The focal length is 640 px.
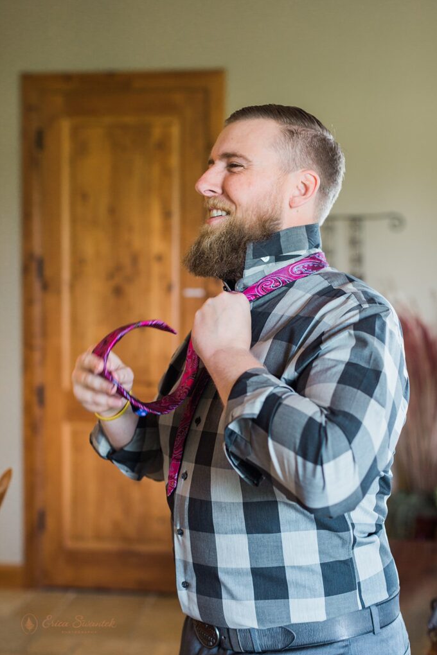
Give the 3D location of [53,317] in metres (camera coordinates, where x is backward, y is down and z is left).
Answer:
(-3.43, -0.05, 0.88)

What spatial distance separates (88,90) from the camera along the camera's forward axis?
3.39 m

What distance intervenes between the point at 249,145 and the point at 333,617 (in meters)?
0.84

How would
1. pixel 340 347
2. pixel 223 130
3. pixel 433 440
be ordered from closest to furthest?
pixel 340 347 < pixel 223 130 < pixel 433 440

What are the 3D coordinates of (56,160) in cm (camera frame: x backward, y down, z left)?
(-342, -89, 86)

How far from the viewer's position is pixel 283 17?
10.7ft

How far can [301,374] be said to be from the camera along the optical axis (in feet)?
3.29

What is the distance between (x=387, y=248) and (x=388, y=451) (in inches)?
100.0

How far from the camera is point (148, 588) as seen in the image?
3.41 m

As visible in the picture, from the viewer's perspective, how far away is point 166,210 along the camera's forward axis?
11.0 feet

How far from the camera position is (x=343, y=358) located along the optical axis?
0.92 meters

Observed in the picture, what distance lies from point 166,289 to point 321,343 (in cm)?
241

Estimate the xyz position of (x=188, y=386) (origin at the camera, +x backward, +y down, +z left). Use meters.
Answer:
(-1.16, 0.11, 0.05)

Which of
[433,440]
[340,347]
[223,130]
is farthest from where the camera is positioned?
[433,440]

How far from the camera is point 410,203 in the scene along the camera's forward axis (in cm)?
329

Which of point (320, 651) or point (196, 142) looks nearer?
point (320, 651)

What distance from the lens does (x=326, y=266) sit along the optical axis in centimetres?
123

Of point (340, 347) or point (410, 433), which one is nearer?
point (340, 347)

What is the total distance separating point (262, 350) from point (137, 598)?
2.71m

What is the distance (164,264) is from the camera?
335 cm

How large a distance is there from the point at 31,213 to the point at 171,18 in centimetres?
125

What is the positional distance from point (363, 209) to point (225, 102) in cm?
90

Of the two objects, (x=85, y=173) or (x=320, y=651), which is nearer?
(x=320, y=651)
